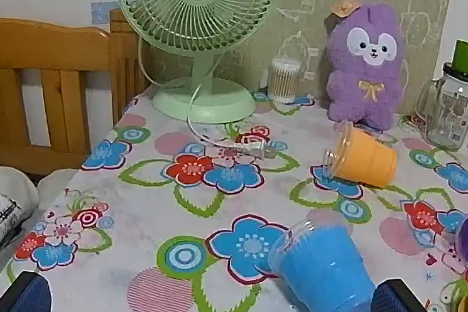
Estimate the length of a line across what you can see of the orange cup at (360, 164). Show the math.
True size ≈ 6.2 cm
Edges: (353, 182), (373, 136)
Size in the image = sqrt((373 - 353)^2 + (182 - 136)^2) = 50 px
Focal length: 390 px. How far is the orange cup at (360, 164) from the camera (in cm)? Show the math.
Distance = focal length * true size / size in the image = 390 * 6.2 / 50 = 48.4 cm
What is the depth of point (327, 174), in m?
0.480
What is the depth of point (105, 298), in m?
0.303
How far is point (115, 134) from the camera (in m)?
0.550
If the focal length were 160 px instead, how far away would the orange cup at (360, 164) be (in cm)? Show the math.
Distance = focal length * true size / size in the image = 160 * 6.2 / 50 = 19.8 cm
